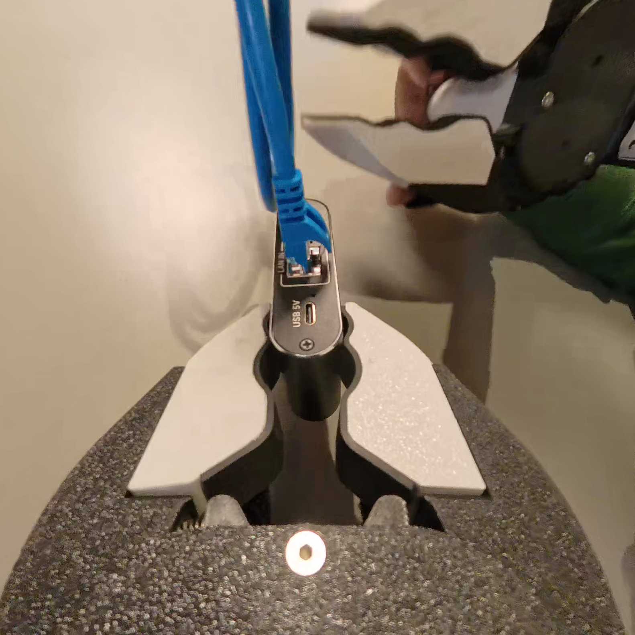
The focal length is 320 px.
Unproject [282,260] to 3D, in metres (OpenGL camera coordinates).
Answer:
(-0.013, 0.020, -0.114)

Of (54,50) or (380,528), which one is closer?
(380,528)

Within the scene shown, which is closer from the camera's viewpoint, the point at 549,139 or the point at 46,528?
the point at 46,528

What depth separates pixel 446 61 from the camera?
147mm

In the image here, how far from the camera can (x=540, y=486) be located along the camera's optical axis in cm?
6.3

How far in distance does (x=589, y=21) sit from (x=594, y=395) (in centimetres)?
22.8

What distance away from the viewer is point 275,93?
7.9cm

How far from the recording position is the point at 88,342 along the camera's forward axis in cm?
14.6

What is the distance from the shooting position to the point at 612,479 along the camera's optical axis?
216 millimetres

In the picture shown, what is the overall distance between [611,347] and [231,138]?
13.62 inches

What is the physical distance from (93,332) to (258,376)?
10.8 cm

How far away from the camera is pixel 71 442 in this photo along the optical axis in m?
0.127

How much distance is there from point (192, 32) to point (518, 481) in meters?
0.366

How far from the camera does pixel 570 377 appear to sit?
0.806 ft

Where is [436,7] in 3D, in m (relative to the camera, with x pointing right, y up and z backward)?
(0.043, 0.112, -0.125)

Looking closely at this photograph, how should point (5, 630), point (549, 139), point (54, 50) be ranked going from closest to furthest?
point (5, 630)
point (549, 139)
point (54, 50)

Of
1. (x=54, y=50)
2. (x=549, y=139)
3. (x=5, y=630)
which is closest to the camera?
(x=5, y=630)

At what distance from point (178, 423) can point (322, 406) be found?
0.057 m

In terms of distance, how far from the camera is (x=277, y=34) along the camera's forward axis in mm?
83

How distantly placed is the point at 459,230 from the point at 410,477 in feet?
0.850

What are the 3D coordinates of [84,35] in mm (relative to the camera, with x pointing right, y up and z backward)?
(-162, 195, -230)

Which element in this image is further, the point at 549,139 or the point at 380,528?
the point at 549,139

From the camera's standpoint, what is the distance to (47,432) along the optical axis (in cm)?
12.6
